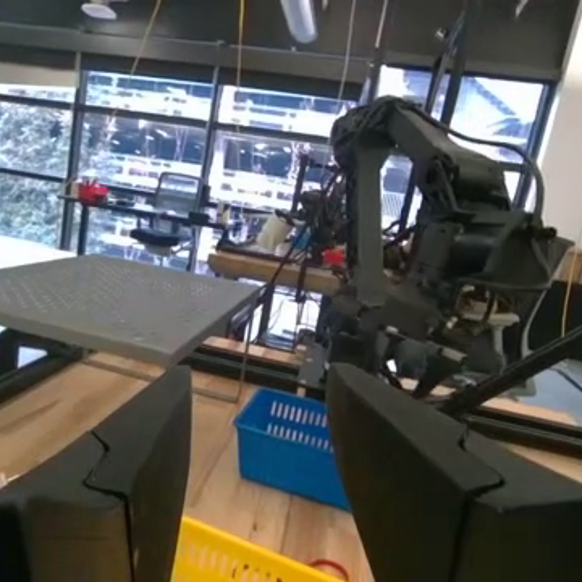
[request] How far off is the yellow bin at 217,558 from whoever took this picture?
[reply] It's 32.3 centimeters away.
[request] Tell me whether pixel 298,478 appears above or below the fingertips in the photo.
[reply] In the photo, pixel 298,478 is below the fingertips.
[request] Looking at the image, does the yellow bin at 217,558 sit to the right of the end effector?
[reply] Nope
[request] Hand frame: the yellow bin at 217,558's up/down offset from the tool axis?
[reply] Go 20.8 centimeters down.
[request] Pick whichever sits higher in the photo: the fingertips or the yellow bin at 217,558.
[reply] In the photo, the fingertips appear higher than the yellow bin at 217,558.
